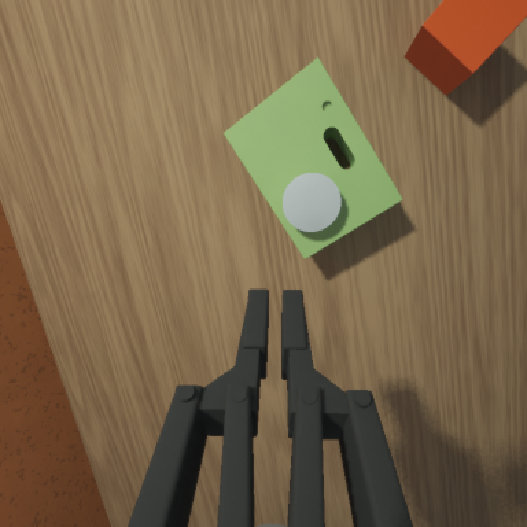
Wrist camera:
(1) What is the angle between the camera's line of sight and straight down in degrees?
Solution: Around 17°
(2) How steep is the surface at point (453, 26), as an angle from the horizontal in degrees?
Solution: Around 0°
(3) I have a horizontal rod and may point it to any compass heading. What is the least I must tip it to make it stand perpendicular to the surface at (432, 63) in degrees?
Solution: Around 0°
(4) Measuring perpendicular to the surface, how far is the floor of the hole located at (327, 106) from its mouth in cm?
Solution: Around 0.3 cm
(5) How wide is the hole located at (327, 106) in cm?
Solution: Around 0.8 cm
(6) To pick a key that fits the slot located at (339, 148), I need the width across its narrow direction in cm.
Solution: Around 1.3 cm
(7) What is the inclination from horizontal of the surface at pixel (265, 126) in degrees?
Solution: Around 0°
